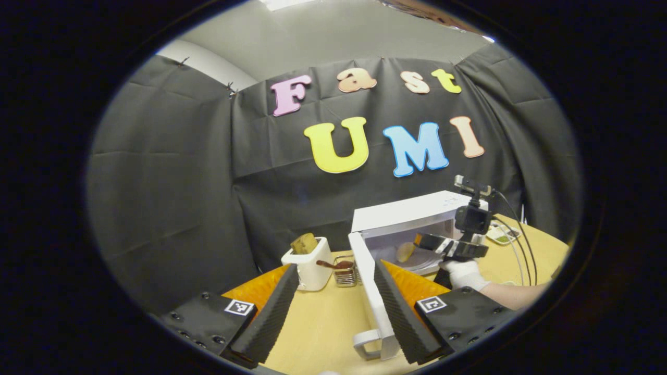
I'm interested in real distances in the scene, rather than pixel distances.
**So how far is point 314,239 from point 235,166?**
65.6cm

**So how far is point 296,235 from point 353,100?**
96.4cm

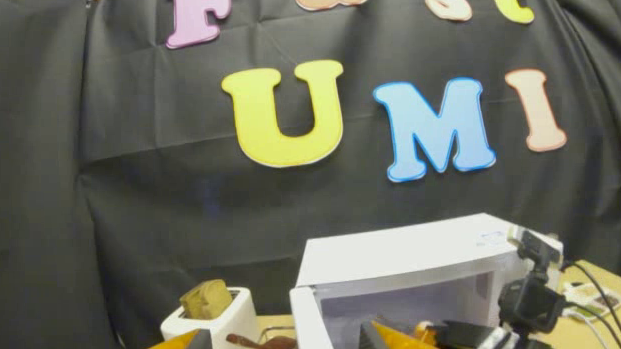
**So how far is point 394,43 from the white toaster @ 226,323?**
97.7cm

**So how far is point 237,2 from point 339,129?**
63.9cm

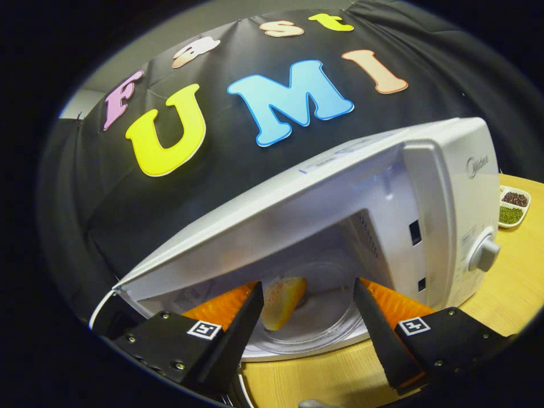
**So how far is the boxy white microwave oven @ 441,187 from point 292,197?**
8.4cm

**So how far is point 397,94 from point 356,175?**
65.9cm

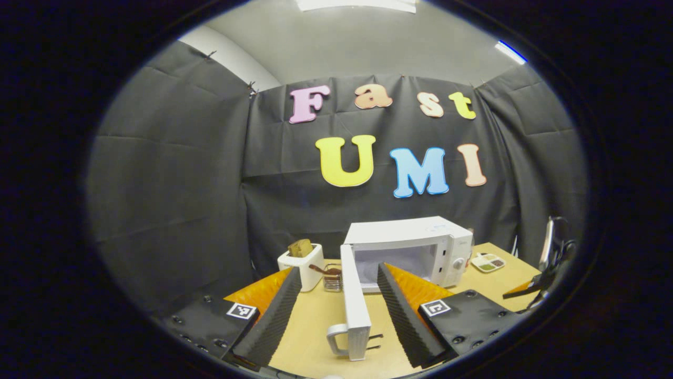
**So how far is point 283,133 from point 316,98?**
39.3cm

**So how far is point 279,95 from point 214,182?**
86.4cm

